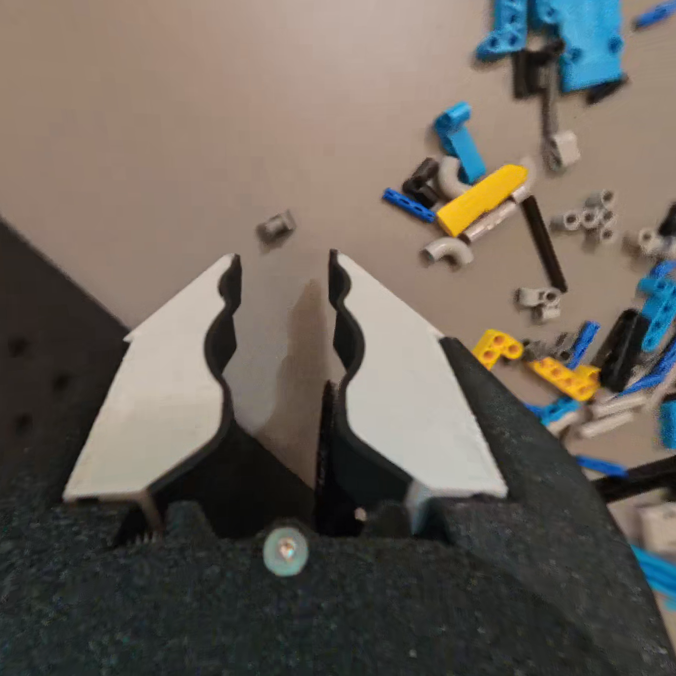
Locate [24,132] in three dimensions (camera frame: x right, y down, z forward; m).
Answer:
(-0.128, -0.084, 0.139)

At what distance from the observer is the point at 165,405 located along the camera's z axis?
7.5 cm

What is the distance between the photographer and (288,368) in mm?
183

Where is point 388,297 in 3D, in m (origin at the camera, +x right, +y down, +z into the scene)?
(0.013, -0.012, 0.110)

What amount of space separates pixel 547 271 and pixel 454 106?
8.5 centimetres

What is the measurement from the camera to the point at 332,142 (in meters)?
0.16

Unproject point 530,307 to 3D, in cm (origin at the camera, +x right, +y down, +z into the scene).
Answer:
(8.7, -1.6, 19.4)

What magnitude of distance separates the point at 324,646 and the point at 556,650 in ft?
0.08

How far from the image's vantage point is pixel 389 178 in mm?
169

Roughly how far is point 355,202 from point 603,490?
0.595ft

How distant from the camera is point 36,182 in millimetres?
145

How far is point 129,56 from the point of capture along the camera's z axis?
0.456ft

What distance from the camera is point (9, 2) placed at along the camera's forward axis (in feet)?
0.41

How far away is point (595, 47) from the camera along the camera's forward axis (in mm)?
161

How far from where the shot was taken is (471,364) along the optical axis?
3.62 inches

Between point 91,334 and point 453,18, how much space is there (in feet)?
0.65
